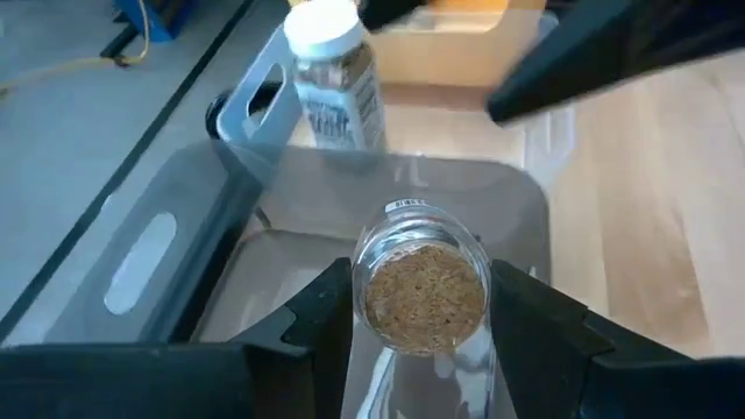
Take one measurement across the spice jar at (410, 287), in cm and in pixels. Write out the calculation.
True span ≈ 3.9 cm
Opposite edges: (370, 328), (467, 231)
Apparent span = √((467 − 370)² + (328 − 231)²) = 137 px
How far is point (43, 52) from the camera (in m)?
2.26
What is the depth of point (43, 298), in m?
1.27
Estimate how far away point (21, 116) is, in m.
1.91
